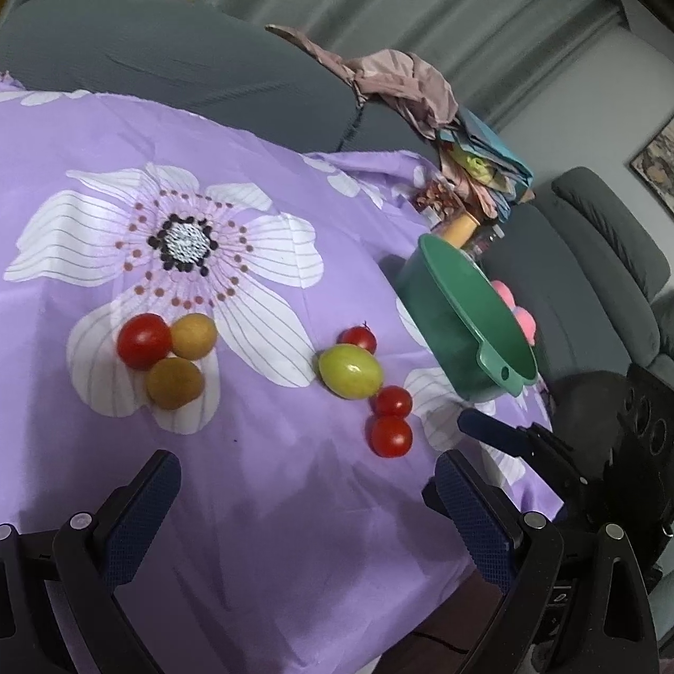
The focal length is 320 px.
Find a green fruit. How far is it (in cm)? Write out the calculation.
Pixel: (349, 369)
Endpoints: (337, 344), (364, 398)
Size in pixels = √((364 - 337)² + (398 - 344)²) = 60 px
True size ≈ 4.0 cm
Distance = focal length × true size / size in pixels = 320 × 4.0 / 60 = 21.3 cm
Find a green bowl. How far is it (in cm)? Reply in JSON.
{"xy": [481, 348], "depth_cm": 23.5}
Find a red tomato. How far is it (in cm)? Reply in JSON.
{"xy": [144, 340], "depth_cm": 13.7}
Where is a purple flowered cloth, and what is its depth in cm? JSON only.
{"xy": [48, 217], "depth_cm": 12.7}
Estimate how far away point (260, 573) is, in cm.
11.4
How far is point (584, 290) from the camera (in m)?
0.699
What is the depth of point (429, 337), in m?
0.274
